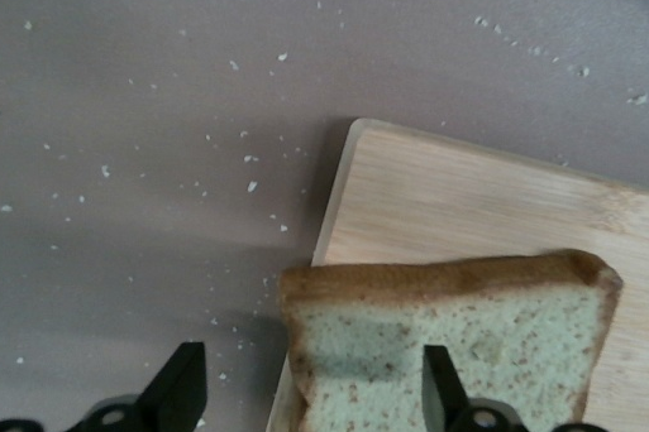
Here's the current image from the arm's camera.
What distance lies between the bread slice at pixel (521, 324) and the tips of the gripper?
about 7.0cm

